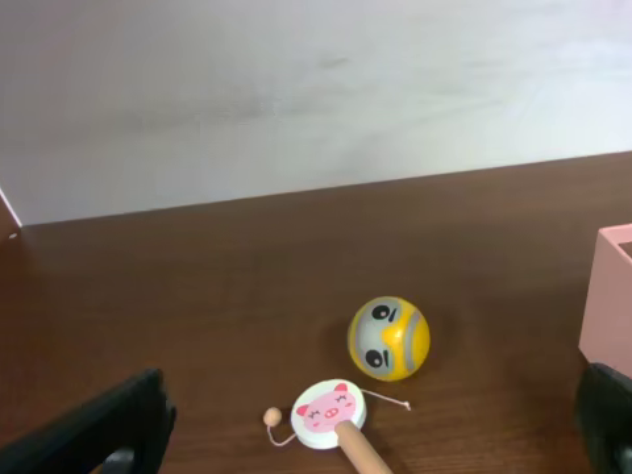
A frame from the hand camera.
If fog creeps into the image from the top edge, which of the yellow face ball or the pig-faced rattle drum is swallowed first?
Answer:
the yellow face ball
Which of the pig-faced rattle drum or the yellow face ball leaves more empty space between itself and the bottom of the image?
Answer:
the yellow face ball
